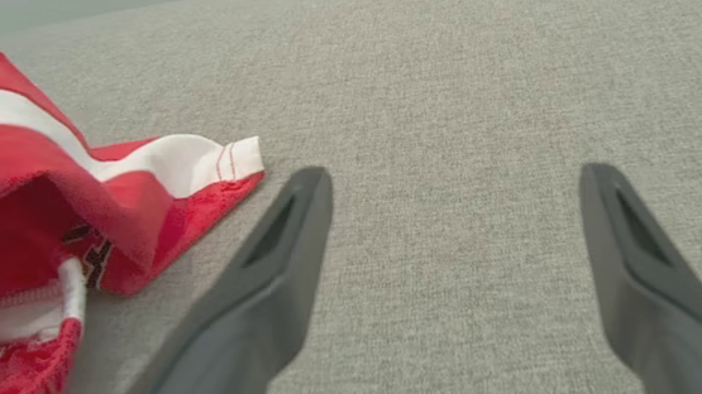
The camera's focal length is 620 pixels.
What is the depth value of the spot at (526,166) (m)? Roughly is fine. Approx. 0.23 m.
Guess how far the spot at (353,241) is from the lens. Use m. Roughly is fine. Approx. 0.23 m.
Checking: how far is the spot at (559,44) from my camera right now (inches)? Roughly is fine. Approx. 11 in.
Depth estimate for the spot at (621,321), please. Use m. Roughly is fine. Approx. 0.08 m.
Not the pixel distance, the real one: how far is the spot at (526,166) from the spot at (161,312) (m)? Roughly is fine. Approx. 0.14 m.
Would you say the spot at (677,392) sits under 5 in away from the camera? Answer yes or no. Yes.
